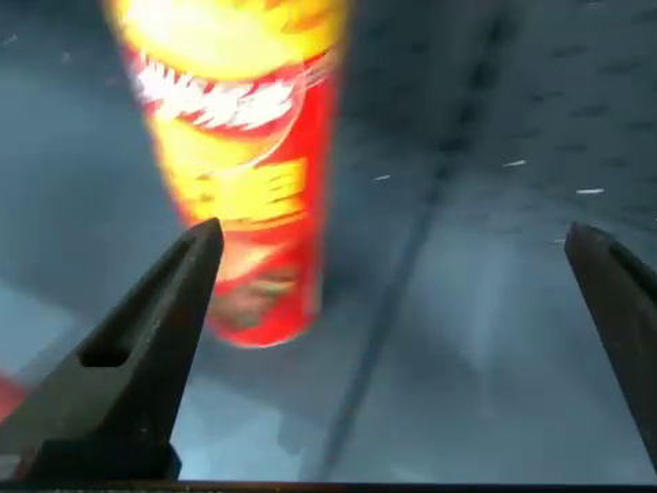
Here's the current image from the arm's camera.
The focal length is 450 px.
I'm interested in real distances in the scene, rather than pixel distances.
**Tell me how far it is between point 501,455 and point 615,292. Reply in plain English.**
Looks like 16.9 cm.

**Tell me how far it is between point 240,132 and point 320,32. Reply in plain English.**
Looks like 3.8 cm.

**Tell me how far it is between point 175,377 and point 170,81. Reply in plain English.**
Looks like 8.3 cm.

**Please tell me the depth of point 175,377 as seen from the camera. Reply in plain English.**
9.5 cm.

**distance camera point 615,292
Reply in plain English.**
I'd say 9.4 cm.

**Of point 320,32 and point 441,288, which one is farther from the camera? Reply in plain English.**
Probably point 441,288.

**Is point 170,81 at less than 19 cm from the camera?**
Yes

**depth from camera for point 501,455
Reply in plain English.**
That's 22.8 cm.

